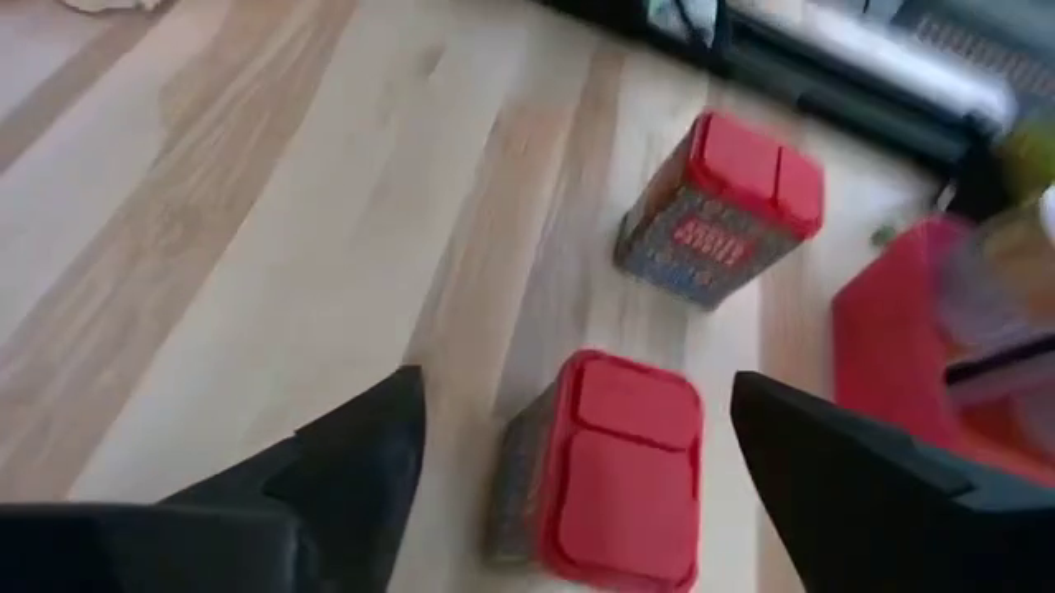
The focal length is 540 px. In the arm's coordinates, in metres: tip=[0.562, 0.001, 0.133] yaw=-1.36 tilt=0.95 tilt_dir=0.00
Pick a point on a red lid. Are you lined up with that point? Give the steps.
Red lid: at (620, 478)
Spot straight below the gripper: (464, 514)
Offset right in the picture ≈ 0.029 m
Offset up in the picture ≈ -0.003 m
Picture right, in the arm's axes = (cos(yaw), sin(yaw)) = (cos(-1.36), sin(-1.36)) = (0.209, -0.978)
Picture up, in the arm's axes = (-sin(yaw), cos(yaw)) = (0.978, 0.209)
Move = offset right × picture right + offset up × picture up = 0.029 × (0.209, -0.978) + (-0.003) × (0.978, 0.209) = (0.003, -0.029) m
Goal = tip + move = (0.562, 0.001) + (0.003, -0.029) = (0.565, -0.028) m
Length of the move = √(0.003² + (-0.029)²) = 0.029 m
Lined up (within 0.02 m)? 0.029 ≥ 0.02, so no
